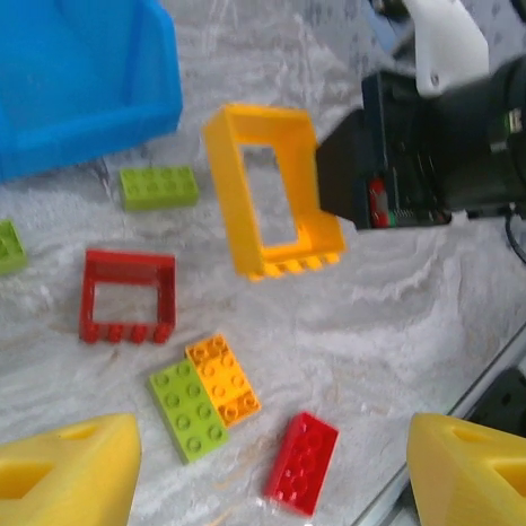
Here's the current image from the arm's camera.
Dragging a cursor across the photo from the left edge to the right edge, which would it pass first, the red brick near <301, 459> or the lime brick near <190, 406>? the lime brick
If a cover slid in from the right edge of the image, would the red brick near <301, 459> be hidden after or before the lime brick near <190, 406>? before
